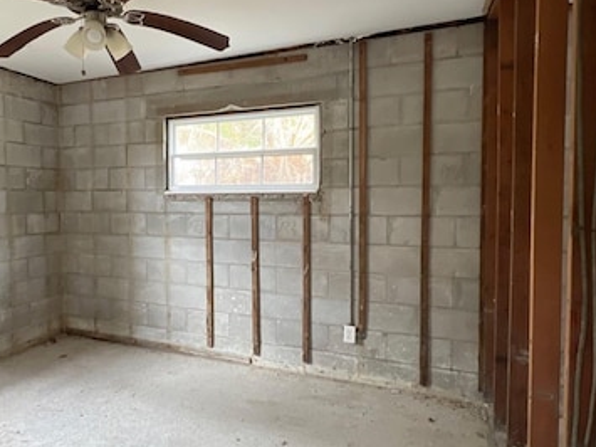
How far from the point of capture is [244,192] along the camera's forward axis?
12.0 feet

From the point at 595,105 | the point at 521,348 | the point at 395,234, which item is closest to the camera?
the point at 595,105

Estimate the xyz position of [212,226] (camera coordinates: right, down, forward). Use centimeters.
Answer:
(-69, 2, 373)

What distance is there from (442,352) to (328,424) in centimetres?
93

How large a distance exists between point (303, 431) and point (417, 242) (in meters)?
1.39

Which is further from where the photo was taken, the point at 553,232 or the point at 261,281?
the point at 261,281

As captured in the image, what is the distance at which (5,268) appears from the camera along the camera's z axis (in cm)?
362

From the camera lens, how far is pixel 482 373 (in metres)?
3.23

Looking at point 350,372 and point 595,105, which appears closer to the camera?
point 595,105

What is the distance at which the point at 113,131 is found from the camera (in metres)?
3.93

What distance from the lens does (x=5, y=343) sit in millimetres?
3615

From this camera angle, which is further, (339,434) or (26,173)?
(26,173)

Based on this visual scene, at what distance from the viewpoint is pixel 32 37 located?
2.07m

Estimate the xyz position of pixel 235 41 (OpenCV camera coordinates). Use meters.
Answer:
(-0.44, -1.24, 3.23)

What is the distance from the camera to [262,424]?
9.18 ft

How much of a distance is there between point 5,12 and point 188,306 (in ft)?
8.05

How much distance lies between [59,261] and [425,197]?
10.5 feet

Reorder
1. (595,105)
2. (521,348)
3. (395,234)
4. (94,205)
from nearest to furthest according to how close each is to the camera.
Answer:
1. (595,105)
2. (521,348)
3. (395,234)
4. (94,205)

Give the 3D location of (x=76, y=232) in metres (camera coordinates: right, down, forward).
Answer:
(-2.04, 0.08, 4.14)

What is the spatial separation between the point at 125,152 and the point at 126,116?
30cm

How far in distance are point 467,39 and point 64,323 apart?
3.95 metres

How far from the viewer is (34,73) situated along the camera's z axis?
366cm

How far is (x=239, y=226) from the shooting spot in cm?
368
